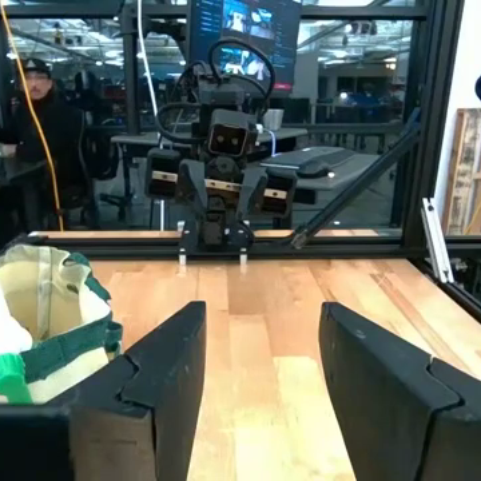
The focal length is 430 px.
- How far must the end effector move forward until its tips are level with the bag at (55, 295)?
- The bag at (55, 295): 276 mm.
- Relative to where the hand is now, is the bag at (55, 295) left or right?
- Left, no doubt.
